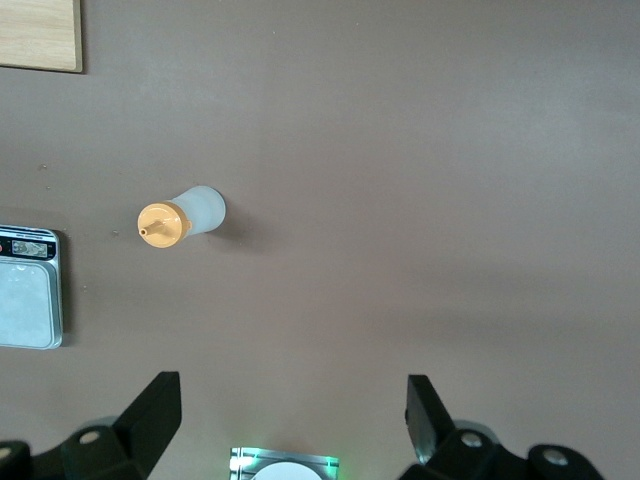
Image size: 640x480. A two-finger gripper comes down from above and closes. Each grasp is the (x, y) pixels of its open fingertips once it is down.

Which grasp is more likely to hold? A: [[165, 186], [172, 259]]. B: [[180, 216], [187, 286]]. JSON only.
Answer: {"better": "A", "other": "finger_hits_object"}

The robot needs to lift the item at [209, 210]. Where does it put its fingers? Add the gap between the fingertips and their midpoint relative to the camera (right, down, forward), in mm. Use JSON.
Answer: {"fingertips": [[154, 194], [179, 251]], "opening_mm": 73, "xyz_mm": [-185, -22, 460]}

